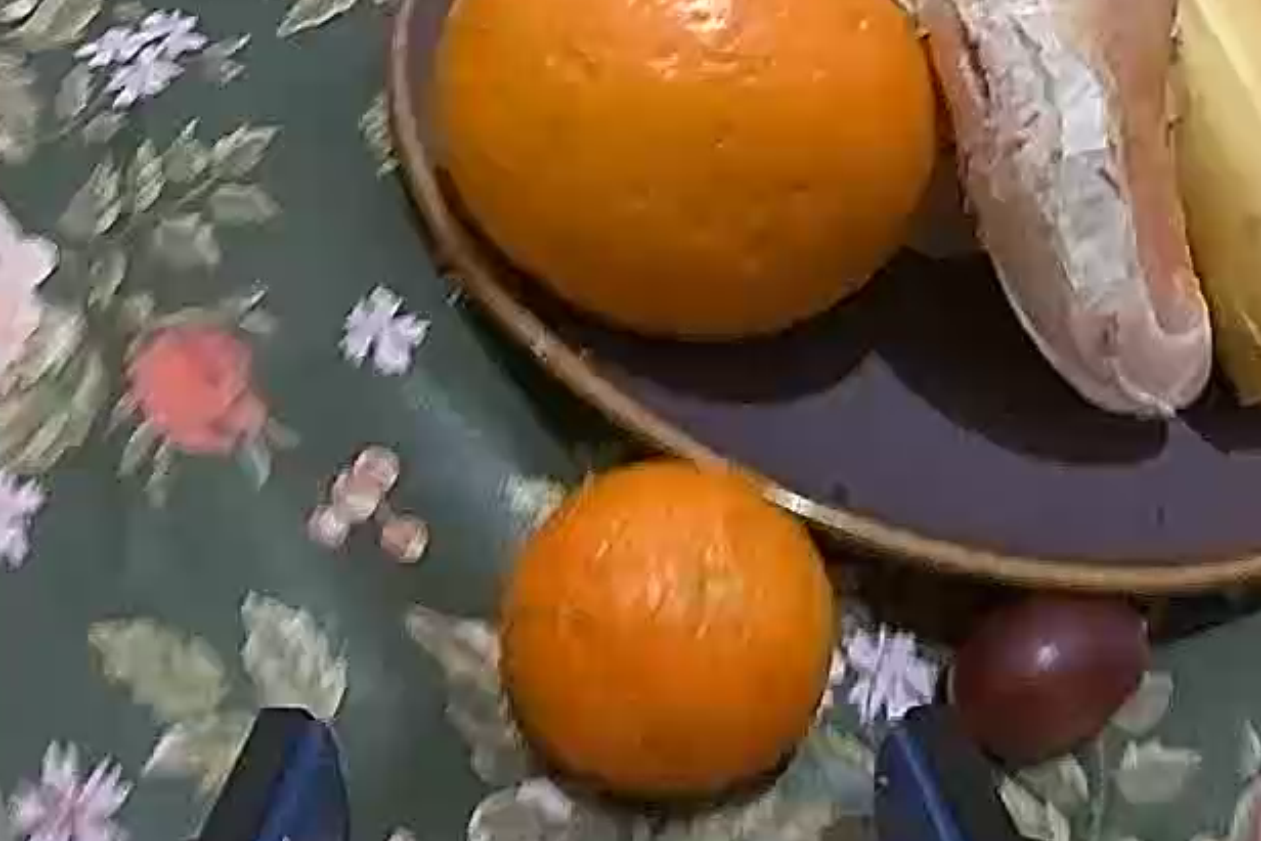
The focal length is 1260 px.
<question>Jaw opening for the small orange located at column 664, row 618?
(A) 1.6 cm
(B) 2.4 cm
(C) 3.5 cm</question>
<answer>C</answer>
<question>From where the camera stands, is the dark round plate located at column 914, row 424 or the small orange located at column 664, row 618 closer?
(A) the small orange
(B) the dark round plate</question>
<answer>A</answer>
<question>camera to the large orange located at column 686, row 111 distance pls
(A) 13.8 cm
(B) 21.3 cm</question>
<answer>A</answer>
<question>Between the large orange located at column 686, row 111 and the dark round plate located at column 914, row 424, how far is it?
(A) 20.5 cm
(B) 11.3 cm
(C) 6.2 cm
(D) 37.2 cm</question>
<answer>C</answer>
